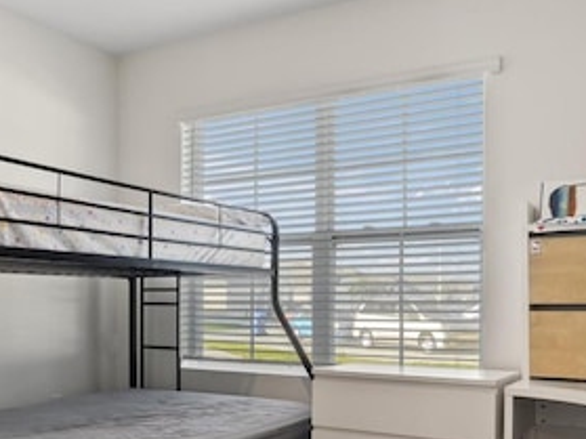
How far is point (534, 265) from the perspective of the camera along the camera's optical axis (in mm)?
2772

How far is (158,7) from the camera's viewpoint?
3.59 m

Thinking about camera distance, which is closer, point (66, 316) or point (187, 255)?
point (187, 255)

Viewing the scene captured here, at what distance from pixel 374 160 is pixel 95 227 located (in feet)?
5.12

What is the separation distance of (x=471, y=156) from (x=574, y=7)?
70cm

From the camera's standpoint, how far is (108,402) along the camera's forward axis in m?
3.07

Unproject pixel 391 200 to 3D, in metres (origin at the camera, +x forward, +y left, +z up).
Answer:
(3.38, -0.47, 0.08)

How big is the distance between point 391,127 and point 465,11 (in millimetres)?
580

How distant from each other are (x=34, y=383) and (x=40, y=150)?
48.1 inches

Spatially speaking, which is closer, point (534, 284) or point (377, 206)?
point (534, 284)

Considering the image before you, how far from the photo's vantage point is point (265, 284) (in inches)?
146

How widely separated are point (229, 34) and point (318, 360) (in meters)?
1.80

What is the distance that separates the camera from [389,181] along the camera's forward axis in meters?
3.39

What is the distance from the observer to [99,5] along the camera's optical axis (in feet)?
11.7

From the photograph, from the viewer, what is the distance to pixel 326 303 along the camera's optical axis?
351 cm

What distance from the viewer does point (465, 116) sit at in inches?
128

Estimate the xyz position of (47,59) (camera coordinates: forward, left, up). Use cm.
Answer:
(380, 131, 83)

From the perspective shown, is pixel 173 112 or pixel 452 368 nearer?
pixel 452 368

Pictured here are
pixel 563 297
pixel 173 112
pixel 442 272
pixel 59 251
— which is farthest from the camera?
pixel 173 112

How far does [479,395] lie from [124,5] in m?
2.50

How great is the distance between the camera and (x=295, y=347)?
10.9ft

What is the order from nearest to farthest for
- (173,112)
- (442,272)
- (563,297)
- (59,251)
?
(59,251) < (563,297) < (442,272) < (173,112)

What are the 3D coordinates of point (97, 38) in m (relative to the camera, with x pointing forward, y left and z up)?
(3.99, 1.09, 0.98)
